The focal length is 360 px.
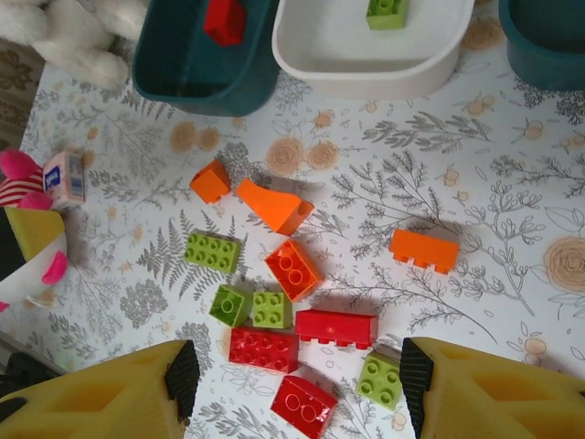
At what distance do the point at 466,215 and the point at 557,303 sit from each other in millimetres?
87

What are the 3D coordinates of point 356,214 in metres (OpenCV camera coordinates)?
(0.056, -0.004, 0.326)

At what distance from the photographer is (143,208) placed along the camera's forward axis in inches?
17.43

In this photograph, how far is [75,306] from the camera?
1.529 ft

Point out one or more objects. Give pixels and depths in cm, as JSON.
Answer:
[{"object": "red bricks", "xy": [263, 349], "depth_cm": 32.1}]

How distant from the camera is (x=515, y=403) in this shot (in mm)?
59

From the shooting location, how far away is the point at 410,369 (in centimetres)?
8.7

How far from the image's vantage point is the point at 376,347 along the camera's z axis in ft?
0.98

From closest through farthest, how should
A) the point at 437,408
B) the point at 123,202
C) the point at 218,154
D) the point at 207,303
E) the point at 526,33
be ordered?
the point at 437,408, the point at 526,33, the point at 207,303, the point at 218,154, the point at 123,202

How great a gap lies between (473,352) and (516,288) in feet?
0.74

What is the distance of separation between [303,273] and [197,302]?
13.8 cm

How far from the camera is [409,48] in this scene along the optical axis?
0.33m

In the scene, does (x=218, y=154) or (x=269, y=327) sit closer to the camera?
(x=269, y=327)

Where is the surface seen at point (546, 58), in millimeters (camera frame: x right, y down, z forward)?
(159, -101, 223)

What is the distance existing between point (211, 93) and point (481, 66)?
0.934ft

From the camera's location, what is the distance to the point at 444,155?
30.2 centimetres

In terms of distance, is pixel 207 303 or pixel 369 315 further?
pixel 207 303

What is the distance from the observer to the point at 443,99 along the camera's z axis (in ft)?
1.02
